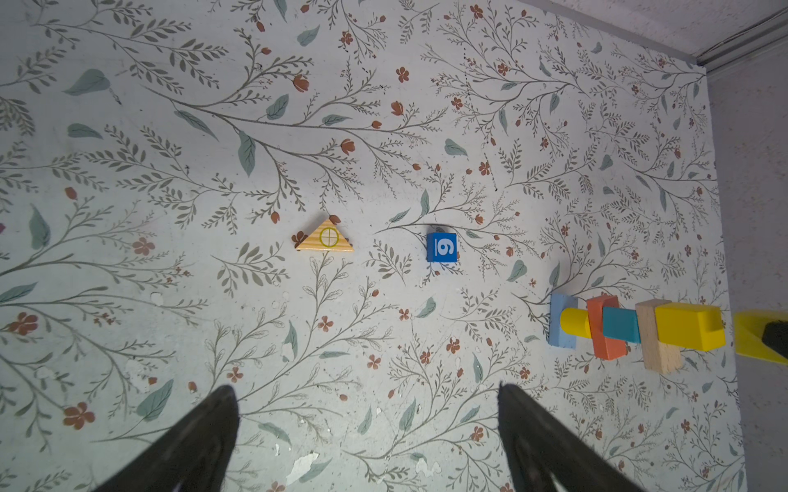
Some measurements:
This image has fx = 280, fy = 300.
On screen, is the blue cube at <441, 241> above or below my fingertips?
Above.
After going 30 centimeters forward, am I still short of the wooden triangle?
No.
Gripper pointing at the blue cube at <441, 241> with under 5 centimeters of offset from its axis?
No.
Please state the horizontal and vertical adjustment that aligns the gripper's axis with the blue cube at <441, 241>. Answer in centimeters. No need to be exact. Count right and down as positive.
[8, 4]
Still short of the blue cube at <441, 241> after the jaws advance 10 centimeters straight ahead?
Yes.
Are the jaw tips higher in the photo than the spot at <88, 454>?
Yes.
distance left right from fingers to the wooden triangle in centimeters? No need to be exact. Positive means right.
-4
